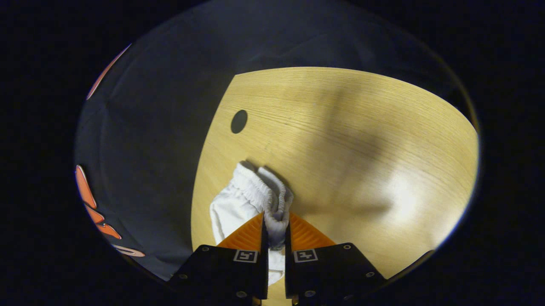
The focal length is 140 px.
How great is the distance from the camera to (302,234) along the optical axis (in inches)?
3.50

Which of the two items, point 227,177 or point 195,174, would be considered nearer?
point 227,177

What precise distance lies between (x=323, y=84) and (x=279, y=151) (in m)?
0.145

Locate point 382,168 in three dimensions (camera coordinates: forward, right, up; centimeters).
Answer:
(11.8, 12.5, -1.6)

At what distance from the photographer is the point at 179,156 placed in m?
0.332

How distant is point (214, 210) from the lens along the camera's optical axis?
23.7cm

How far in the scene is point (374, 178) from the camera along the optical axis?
0.123 metres

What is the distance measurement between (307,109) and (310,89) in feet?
0.145

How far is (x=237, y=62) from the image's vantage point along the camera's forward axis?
30.5cm

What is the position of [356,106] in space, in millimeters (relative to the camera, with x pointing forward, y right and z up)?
(145, 110, 75)

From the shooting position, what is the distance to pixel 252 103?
0.275 m

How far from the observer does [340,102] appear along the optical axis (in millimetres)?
159

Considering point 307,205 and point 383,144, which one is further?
point 307,205

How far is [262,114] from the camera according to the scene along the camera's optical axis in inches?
9.82

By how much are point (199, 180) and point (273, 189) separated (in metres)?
0.315

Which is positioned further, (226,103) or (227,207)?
(226,103)

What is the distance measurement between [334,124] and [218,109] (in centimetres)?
34.3
